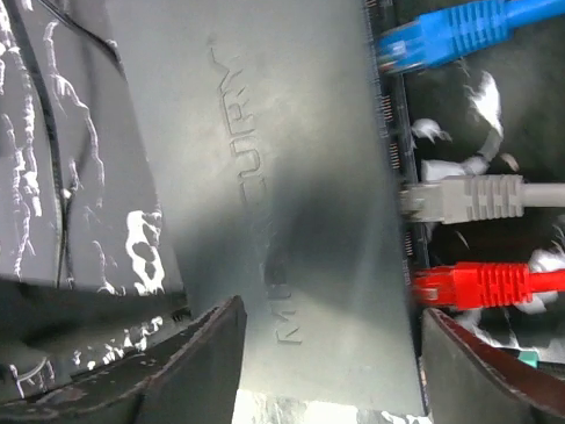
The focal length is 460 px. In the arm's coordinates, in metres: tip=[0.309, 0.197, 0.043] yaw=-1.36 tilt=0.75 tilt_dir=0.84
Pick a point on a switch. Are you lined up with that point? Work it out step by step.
Switch: at (272, 150)
Where the gripper would land if lowered vertically: (338, 310)
Offset right in the image ≈ -0.022 m
Offset up in the image ≈ 0.053 m
Image right, in the arm's axes = (cos(yaw), sin(yaw)) = (cos(-1.36), sin(-1.36)) = (0.209, -0.978)
Image up, in the arm's axes = (-sin(yaw), cos(yaw)) = (0.978, 0.209)
Move = offset right × image right + offset up × image up = -0.022 × (0.209, -0.978) + 0.053 × (0.978, 0.209) = (0.047, 0.033) m
Target = tip + move = (0.309, 0.197) + (0.047, 0.033) = (0.356, 0.230) m
Length of the move = √(0.047² + 0.033²) = 0.057 m
Lined up (within 0.02 m)? 0.057 ≥ 0.02, so no
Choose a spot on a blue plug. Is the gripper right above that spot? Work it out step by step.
Blue plug: at (444, 35)
Where the gripper would land if lowered vertically: (338, 310)
Offset right in the image ≈ 0.030 m
Offset up in the image ≈ 0.084 m
Image right, in the arm's axes = (cos(yaw), sin(yaw)) = (cos(-1.36), sin(-1.36)) = (0.209, -0.978)
Image up, in the arm's axes = (-sin(yaw), cos(yaw)) = (0.978, 0.209)
Move = offset right × image right + offset up × image up = 0.030 × (0.209, -0.978) + 0.084 × (0.978, 0.209) = (0.088, -0.012) m
Target = tip + move = (0.309, 0.197) + (0.088, -0.012) = (0.397, 0.185) m
Length of the move = √(0.088² + (-0.012)²) = 0.089 m
Lined up (within 0.02 m)? 0.089 ≥ 0.02, so no
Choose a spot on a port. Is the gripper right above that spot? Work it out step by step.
Port: at (412, 285)
Where the gripper would land if lowered vertically: (338, 310)
Offset right in the image ≈ 0.025 m
Offset up in the image ≈ 0.012 m
Image right, in the arm's axes = (cos(yaw), sin(yaw)) = (cos(-1.36), sin(-1.36)) = (0.209, -0.978)
Image up, in the arm's axes = (-sin(yaw), cos(yaw)) = (0.978, 0.209)
Move = offset right × image right + offset up × image up = 0.025 × (0.209, -0.978) + 0.012 × (0.978, 0.209) = (0.017, -0.022) m
Target = tip + move = (0.309, 0.197) + (0.017, -0.022) = (0.326, 0.175) m
Length of the move = √(0.017² + (-0.022)²) = 0.028 m
Lined up (within 0.02 m)? 0.028 ≥ 0.02, so no
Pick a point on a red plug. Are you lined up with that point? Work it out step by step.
Red plug: at (473, 285)
Where the gripper would land if lowered vertically: (338, 310)
Offset right in the image ≈ 0.044 m
Offset up in the image ≈ 0.015 m
Image right, in the arm's axes = (cos(yaw), sin(yaw)) = (cos(-1.36), sin(-1.36)) = (0.209, -0.978)
Image up, in the arm's axes = (-sin(yaw), cos(yaw)) = (0.978, 0.209)
Move = offset right × image right + offset up × image up = 0.044 × (0.209, -0.978) + 0.015 × (0.978, 0.209) = (0.024, -0.040) m
Target = tip + move = (0.309, 0.197) + (0.024, -0.040) = (0.333, 0.157) m
Length of the move = √(0.024² + (-0.040)²) = 0.047 m
Lined up (within 0.02 m)? 0.047 ≥ 0.02, so no
